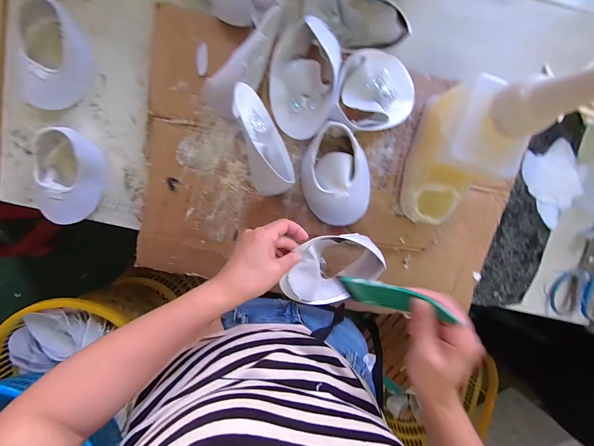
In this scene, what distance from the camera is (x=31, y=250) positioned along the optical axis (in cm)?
108.1

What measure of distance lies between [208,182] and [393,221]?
34.0cm

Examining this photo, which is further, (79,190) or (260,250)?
(79,190)

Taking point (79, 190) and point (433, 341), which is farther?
point (79, 190)

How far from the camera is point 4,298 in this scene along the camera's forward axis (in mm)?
1342

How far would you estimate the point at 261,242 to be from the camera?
32.3 cm

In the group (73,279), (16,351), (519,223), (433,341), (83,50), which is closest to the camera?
(433,341)

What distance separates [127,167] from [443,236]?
23.43 inches

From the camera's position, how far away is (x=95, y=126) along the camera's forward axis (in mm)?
492

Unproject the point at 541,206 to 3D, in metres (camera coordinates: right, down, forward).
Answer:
(0.448, -0.031, 0.501)

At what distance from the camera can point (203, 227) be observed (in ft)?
1.640

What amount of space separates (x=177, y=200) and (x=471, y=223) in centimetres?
53.3

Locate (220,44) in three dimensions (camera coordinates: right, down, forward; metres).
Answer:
(-0.123, -0.286, 0.439)

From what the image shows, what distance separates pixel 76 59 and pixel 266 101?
320 millimetres

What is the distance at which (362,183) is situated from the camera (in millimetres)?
467

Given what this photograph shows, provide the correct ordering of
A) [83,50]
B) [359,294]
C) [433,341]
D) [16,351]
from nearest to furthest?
[433,341]
[359,294]
[83,50]
[16,351]

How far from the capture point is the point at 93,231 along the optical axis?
1263 mm

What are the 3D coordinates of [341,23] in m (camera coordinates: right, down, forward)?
(0.074, -0.331, 0.454)

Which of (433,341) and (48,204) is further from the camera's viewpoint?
(48,204)

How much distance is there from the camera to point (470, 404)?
44.45 inches

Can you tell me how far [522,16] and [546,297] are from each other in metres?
0.526

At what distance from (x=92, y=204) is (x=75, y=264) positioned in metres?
0.986

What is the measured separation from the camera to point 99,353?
26.0cm
